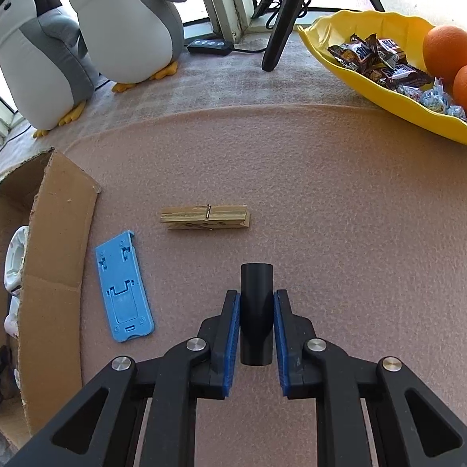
If this photo were placed immediately to the left of another photo, would the flat blue plastic stand located at (124, 288) be closer to the join than to this photo's outer edge? -> no
To fix the centring error on the cardboard box located at (56, 236), should the camera be rotated right or left? -> left
